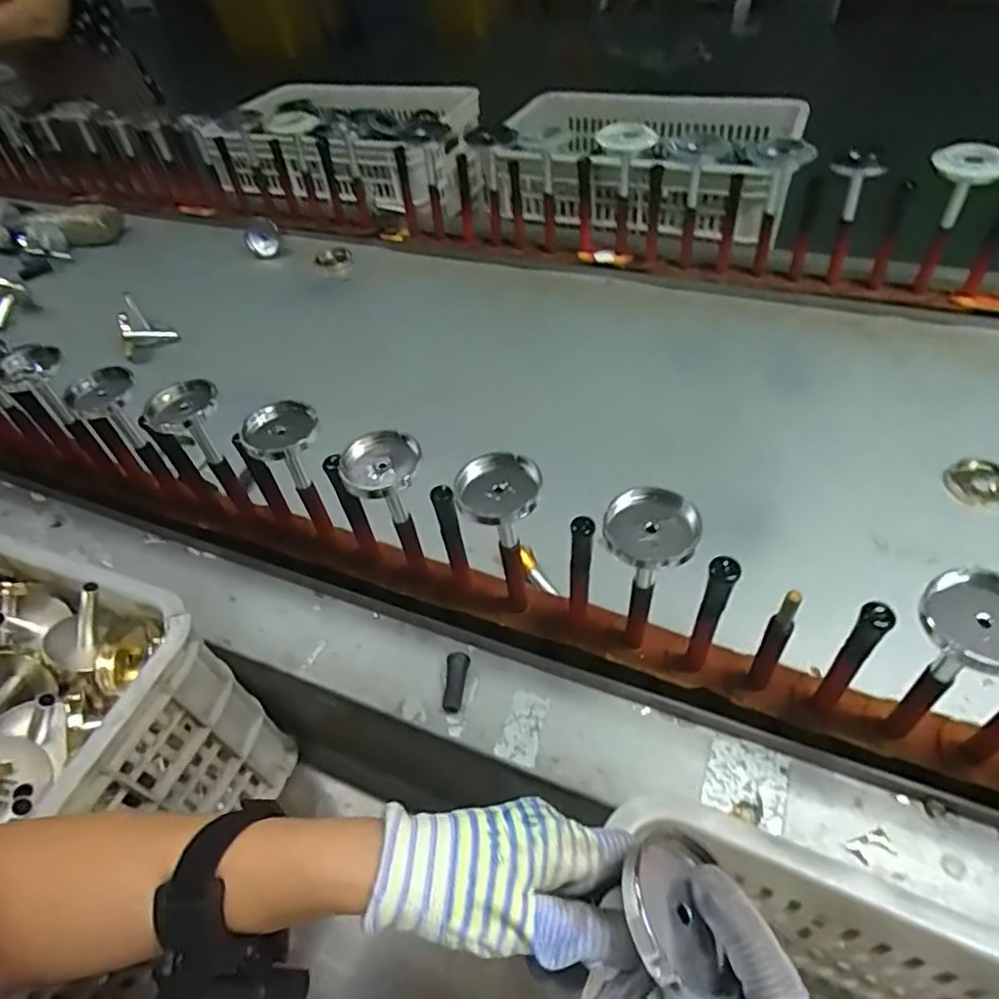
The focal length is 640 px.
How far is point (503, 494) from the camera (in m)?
0.479
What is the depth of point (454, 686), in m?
0.570
